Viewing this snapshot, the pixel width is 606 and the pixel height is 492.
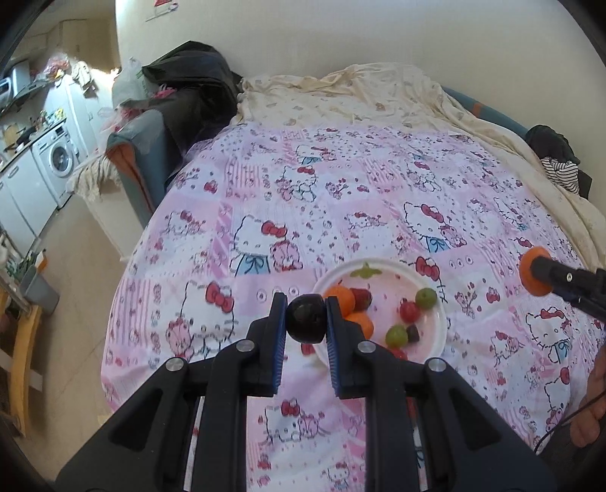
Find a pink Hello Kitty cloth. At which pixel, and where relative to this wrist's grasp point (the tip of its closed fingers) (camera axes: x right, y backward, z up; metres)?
(265,235), offset (-0.065, -0.256, 0.048)

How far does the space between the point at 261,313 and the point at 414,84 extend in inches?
58.49

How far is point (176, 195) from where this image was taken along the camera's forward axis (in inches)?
14.77

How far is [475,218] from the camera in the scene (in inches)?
16.82

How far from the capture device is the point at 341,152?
0.614 metres

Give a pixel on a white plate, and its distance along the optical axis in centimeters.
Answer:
(436, 341), 25.9 centimeters

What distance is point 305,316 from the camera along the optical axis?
0.107 metres

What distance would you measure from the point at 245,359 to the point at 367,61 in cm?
172.6

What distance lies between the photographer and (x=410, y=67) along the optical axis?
1072mm

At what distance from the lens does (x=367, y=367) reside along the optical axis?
0.070m

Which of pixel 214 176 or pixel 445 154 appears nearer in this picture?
pixel 214 176

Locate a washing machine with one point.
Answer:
(57,163)

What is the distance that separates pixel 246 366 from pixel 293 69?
5.274 feet

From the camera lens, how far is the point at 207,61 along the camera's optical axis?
806mm

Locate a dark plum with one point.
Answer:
(306,319)

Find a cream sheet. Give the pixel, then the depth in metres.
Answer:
[360,95], 1.081 metres

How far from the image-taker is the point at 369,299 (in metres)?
0.302

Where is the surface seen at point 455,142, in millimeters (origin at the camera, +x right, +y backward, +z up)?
(618, -743, 411)

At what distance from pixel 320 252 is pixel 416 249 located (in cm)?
16.2

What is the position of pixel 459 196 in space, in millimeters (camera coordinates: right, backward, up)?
(389, -485, 116)

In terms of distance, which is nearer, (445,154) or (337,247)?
(337,247)
